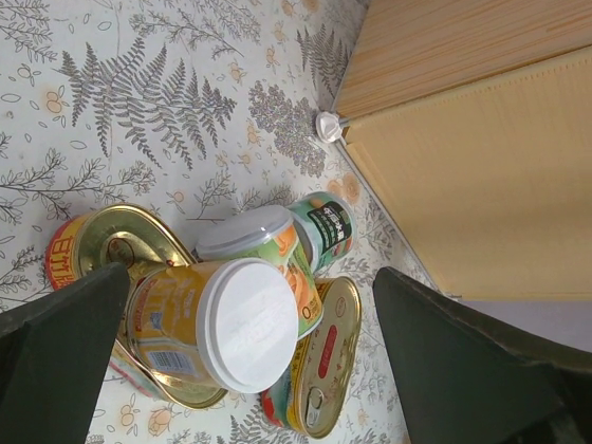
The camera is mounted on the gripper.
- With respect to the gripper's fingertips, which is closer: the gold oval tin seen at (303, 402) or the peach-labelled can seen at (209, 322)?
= peach-labelled can
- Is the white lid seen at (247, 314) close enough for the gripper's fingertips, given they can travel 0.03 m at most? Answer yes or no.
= no
